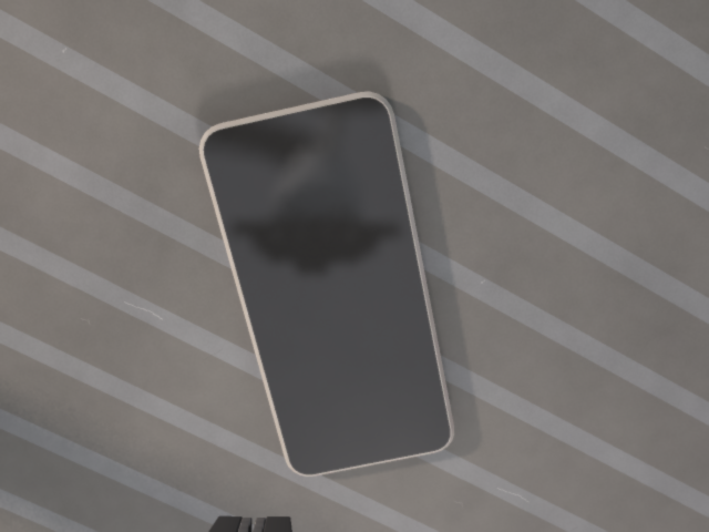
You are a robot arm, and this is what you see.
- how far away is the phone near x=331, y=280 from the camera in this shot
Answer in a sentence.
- From the look of it, the phone near x=331, y=280 is 24.5 cm from the camera.
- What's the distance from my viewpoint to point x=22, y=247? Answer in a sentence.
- Point x=22, y=247 appears at a camera distance of 24.8 cm.
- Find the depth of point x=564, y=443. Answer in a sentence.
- The depth at point x=564, y=443 is 27.6 cm.
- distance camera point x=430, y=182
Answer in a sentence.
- From the viewpoint of this photo, point x=430, y=182 is 24.3 cm away.
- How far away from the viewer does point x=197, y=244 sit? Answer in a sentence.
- Point x=197, y=244 sits 24.9 cm from the camera.
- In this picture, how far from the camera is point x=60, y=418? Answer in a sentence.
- Seen from the camera, point x=60, y=418 lies at a depth of 27.0 cm.
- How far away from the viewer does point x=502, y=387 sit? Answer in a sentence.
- Point x=502, y=387 lies at roughly 26.8 cm from the camera.
